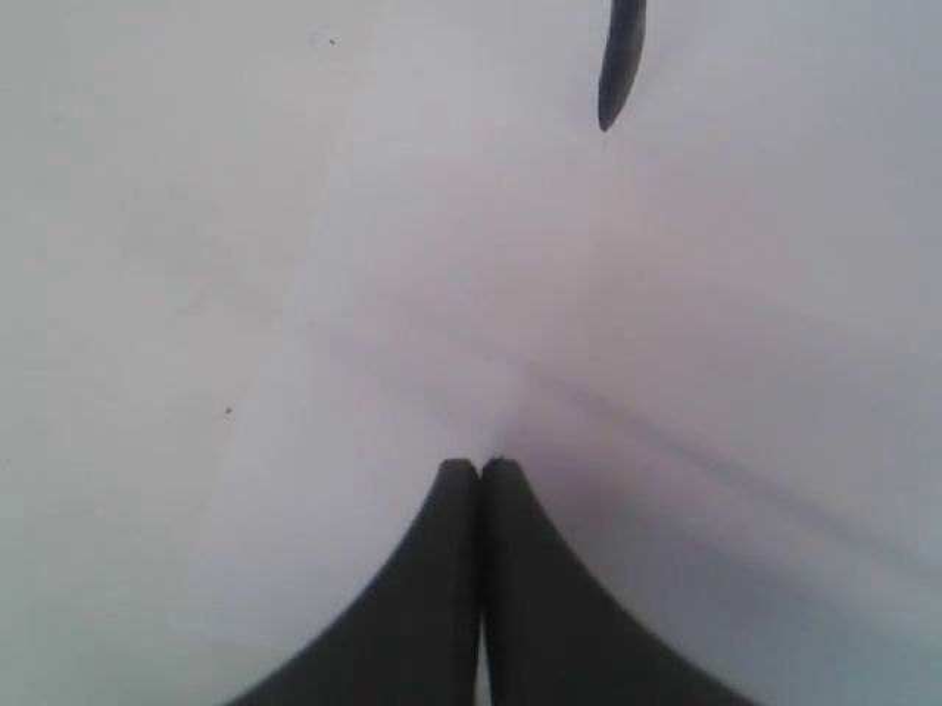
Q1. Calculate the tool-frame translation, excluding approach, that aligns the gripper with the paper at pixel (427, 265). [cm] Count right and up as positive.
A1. (-1.1, 2.7)

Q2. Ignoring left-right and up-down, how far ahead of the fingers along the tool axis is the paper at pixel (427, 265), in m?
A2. 0.054

